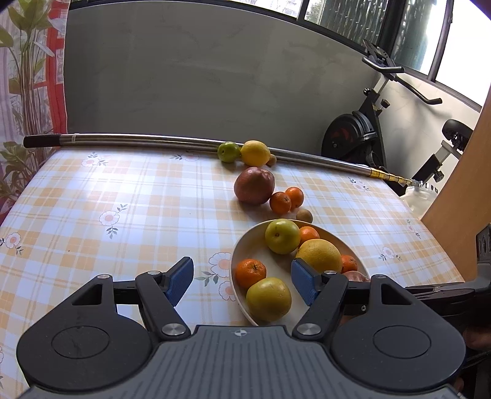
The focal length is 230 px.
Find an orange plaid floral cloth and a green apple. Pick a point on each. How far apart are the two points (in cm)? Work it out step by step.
Orange plaid floral cloth: at (123, 214), depth ≈ 30.8 cm
Green apple: at (282, 236), depth ≈ 29.1 cm
Offset in the image plane ≈ 22.8 cm
Depth offset = 30.8 - 29.1 = 1.7 cm
Straight-line distance = √(offset in the image plane² + depth offset²) = √(22.8² + 1.7²) = 22.9 cm
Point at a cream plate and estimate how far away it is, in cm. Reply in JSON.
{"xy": [251, 245], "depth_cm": 30.1}
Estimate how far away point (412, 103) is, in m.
1.030
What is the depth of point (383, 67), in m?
0.763
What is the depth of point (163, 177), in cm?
39.7
